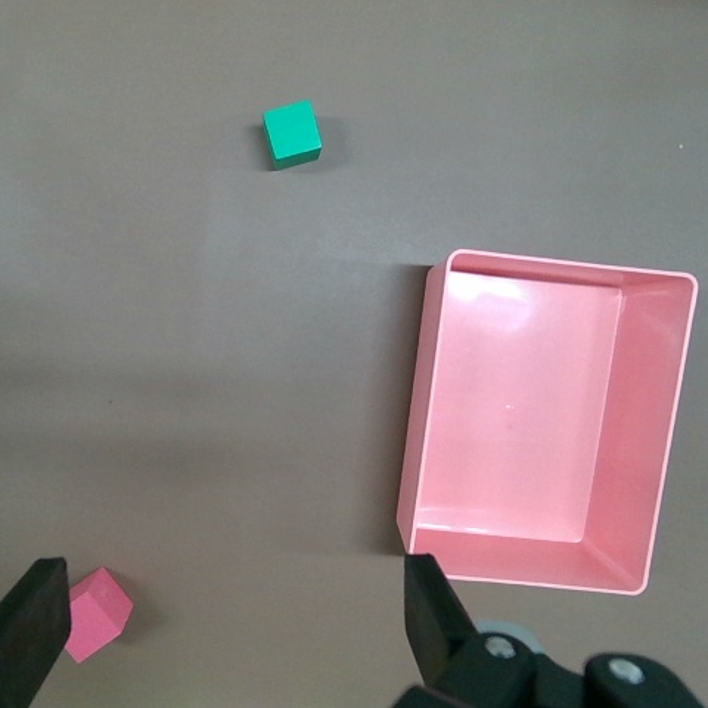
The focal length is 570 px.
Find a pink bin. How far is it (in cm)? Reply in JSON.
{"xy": [552, 360], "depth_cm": 64.2}
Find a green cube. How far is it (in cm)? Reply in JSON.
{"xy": [292, 133], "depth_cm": 56.5}
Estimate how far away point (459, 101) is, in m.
0.609
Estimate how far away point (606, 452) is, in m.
0.644
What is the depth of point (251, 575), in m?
0.666
